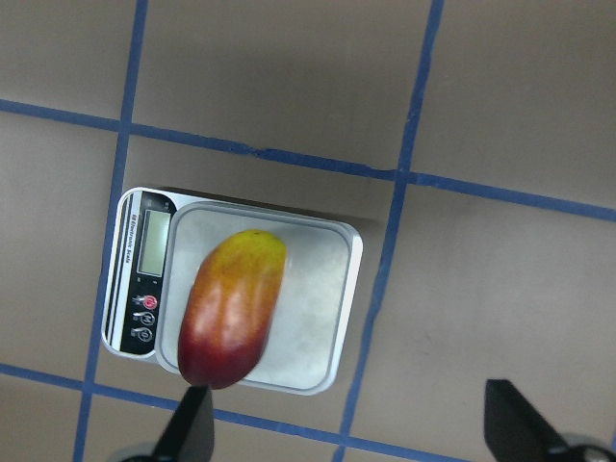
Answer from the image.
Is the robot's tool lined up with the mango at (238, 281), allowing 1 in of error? No
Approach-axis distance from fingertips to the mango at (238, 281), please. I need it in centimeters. 14.7 cm
